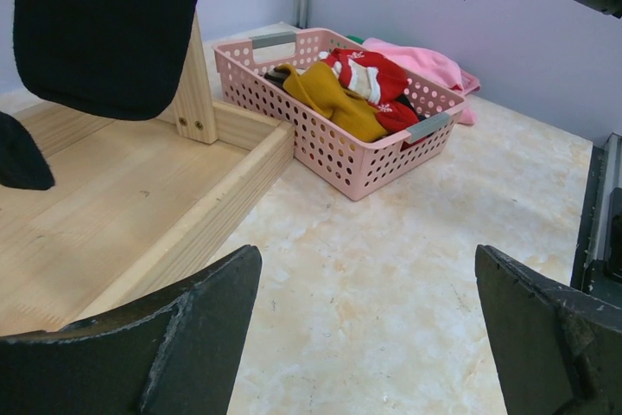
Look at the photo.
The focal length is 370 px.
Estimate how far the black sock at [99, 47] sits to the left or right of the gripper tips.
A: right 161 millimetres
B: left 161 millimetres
B

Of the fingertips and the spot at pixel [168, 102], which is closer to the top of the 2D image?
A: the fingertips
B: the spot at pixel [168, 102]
B

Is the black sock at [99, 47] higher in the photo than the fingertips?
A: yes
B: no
A

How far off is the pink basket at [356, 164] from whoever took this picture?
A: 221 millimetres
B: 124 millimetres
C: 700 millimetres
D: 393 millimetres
D

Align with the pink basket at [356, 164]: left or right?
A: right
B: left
B

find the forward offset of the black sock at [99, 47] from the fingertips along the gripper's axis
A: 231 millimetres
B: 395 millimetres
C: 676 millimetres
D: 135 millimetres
D

